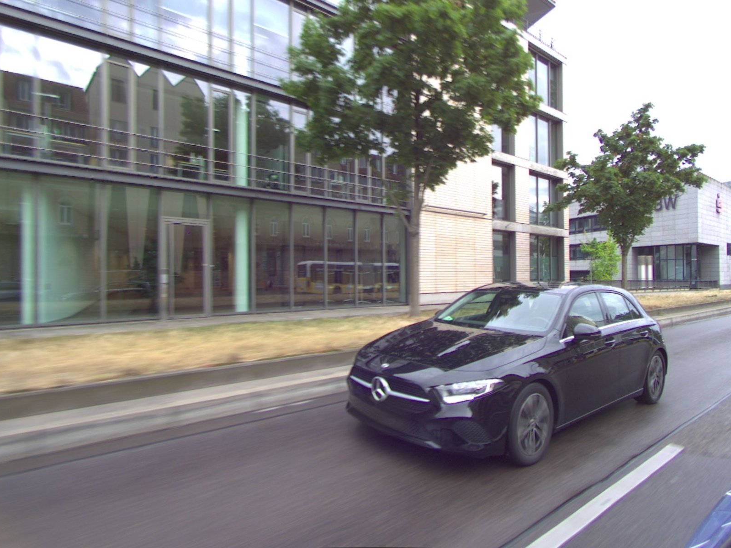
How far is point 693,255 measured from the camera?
5070 centimetres

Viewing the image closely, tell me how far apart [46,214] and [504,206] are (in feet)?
71.0

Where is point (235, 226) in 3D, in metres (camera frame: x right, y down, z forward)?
(-4.54, -1.61, 15.95)

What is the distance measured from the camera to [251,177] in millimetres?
19318

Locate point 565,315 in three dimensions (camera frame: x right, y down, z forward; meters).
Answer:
(1.93, 0.39, 4.34)

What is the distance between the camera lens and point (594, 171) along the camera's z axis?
21.2m

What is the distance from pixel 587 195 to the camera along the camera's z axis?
23.5m

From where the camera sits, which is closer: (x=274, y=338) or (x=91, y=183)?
(x=274, y=338)

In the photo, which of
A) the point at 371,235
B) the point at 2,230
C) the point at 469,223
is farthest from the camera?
the point at 371,235

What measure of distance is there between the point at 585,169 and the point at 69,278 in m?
22.8

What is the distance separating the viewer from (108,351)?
20.4 feet

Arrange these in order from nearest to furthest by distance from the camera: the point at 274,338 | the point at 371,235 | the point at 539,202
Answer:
the point at 274,338 → the point at 371,235 → the point at 539,202

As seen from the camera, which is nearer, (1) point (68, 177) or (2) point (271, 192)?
(1) point (68, 177)

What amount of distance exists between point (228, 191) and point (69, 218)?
4.99m

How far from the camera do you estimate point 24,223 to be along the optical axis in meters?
12.1

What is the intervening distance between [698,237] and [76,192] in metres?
56.0

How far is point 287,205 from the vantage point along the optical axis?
16.7 m

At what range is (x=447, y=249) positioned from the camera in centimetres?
2147

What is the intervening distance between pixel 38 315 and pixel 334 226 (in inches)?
462

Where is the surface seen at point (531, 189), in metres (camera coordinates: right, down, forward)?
(9.66, -4.77, 26.15)

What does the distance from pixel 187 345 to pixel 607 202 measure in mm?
23559

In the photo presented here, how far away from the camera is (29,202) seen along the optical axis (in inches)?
479

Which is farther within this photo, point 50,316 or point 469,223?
point 469,223
